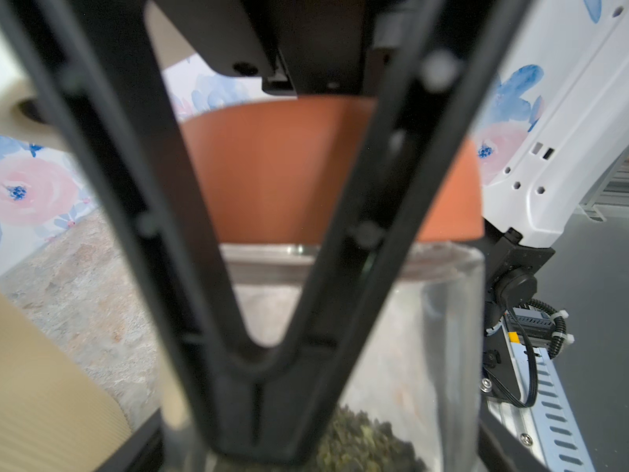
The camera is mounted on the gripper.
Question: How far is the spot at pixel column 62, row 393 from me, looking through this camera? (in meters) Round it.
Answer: About 0.18 m.

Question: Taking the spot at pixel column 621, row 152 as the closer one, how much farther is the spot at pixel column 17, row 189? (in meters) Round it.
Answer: About 0.31 m.

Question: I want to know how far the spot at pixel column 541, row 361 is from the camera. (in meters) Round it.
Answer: About 0.29 m.

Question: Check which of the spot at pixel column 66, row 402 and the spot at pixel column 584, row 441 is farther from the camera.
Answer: The spot at pixel column 584, row 441.

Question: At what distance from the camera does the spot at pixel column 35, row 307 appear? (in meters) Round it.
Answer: About 0.41 m.

